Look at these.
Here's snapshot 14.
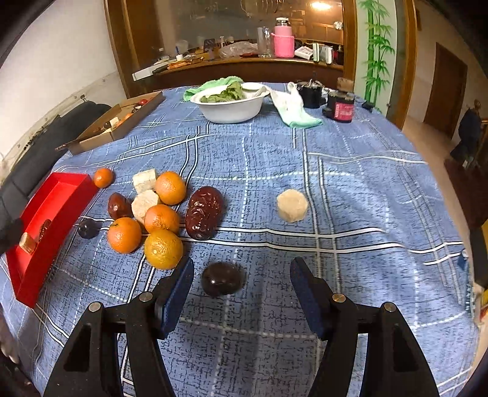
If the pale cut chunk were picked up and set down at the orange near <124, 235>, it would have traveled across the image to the left.
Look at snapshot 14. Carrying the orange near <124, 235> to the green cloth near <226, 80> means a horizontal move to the right in the frame.
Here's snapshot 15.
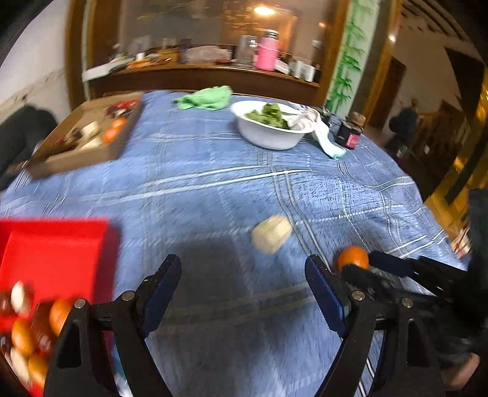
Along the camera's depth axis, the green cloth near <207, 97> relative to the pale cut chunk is farther.
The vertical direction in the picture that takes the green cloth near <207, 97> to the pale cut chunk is down.
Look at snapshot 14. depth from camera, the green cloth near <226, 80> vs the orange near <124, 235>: farther
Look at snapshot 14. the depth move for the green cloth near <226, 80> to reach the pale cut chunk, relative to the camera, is closer
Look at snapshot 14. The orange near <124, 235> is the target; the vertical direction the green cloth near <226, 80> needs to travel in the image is down.
